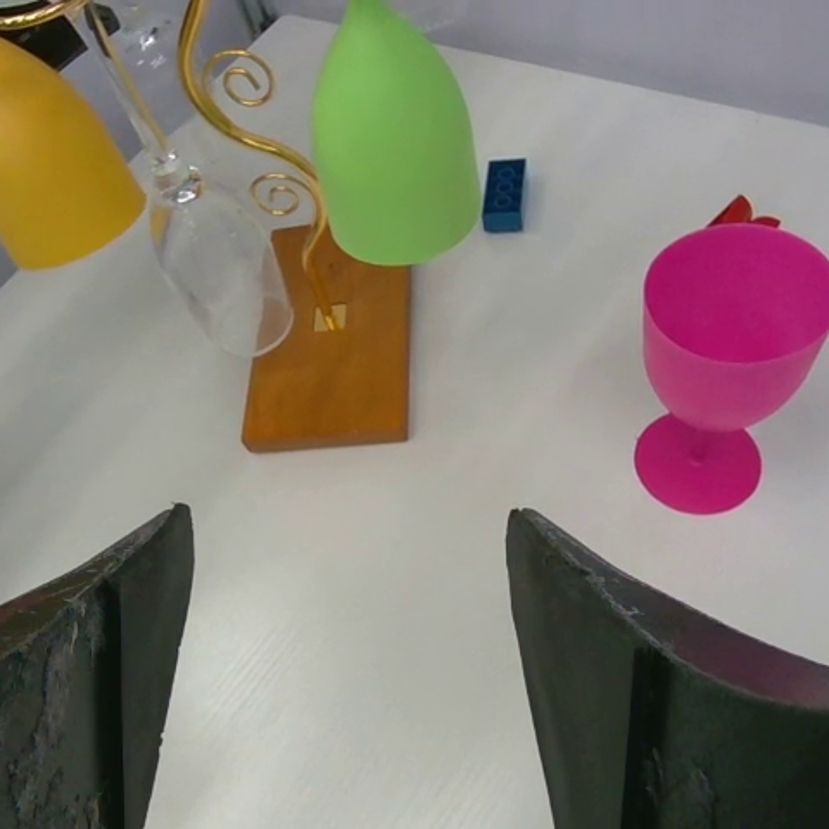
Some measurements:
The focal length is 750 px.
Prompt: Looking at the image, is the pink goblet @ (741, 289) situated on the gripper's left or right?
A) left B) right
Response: B)

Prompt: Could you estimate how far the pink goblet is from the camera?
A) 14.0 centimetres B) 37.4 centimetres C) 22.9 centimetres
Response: B)

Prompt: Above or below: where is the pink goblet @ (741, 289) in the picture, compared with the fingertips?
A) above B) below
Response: A)

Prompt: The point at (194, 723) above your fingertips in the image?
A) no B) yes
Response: A)

